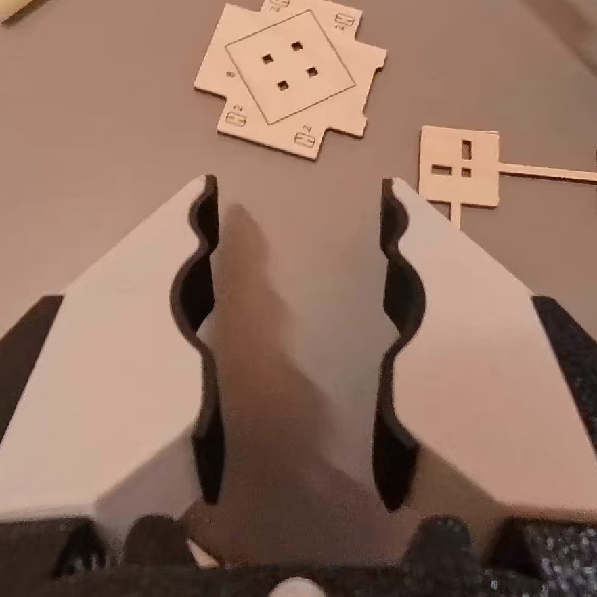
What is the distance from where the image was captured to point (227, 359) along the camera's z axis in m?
0.162

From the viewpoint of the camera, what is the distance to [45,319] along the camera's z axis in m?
0.090

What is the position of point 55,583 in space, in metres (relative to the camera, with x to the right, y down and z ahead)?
(-0.024, 0.027, 0.057)

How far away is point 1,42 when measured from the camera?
0.174 metres

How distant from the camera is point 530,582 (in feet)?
0.190

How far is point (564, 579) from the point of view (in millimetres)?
60

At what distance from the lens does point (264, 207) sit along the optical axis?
0.169 metres

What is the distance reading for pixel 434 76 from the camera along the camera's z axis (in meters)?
0.178

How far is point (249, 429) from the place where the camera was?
0.522 ft

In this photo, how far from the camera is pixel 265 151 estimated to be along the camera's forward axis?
0.563 feet
